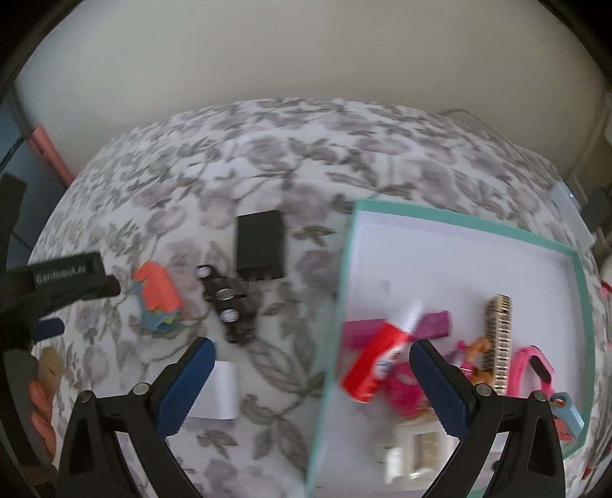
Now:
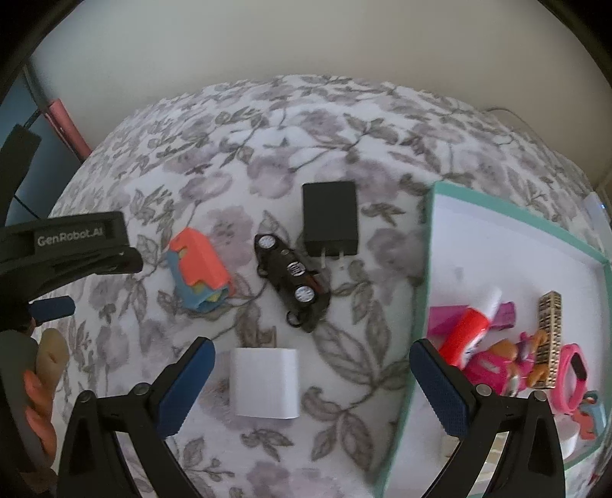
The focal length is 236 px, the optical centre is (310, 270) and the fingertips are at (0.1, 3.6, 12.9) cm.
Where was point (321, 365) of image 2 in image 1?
[255, 376]
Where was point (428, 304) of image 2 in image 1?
[341, 319]
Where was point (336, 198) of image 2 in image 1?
[262, 228]
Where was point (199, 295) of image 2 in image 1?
[158, 318]
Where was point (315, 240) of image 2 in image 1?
[244, 267]
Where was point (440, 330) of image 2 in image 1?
[356, 343]
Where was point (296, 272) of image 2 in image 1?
[224, 297]
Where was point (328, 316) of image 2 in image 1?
[259, 333]
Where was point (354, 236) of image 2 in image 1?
[276, 262]
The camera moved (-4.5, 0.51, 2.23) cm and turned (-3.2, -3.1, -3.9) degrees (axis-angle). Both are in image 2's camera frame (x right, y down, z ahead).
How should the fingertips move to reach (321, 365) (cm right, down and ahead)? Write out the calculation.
Same point in image 1: (255, 376)
Lens distortion: too large to triangulate
Estimated depth ≈ 14.7 cm
Right of the camera ≈ 0.7 cm
Down from the camera ≈ 6.3 cm
Offset = (right, down, depth) - fingertips = (0.7, 6.3, 14.7) - (0.1, 3.6, 12.9) = (0.6, 2.7, 1.8) cm
Between the fingers? no
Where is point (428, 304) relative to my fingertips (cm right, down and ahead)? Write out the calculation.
Same point in image 1: (341, 319)
Lens distortion: too large to triangulate
Estimated depth ≈ 12.3 cm
Right of the camera ≈ 6.8 cm
Down from the camera ≈ 2.0 cm
Offset = (right, down, depth) - fingertips = (6.8, 2.0, 12.3) - (0.1, 3.6, 12.9) = (6.7, -1.6, -0.6) cm
Between the fingers? no
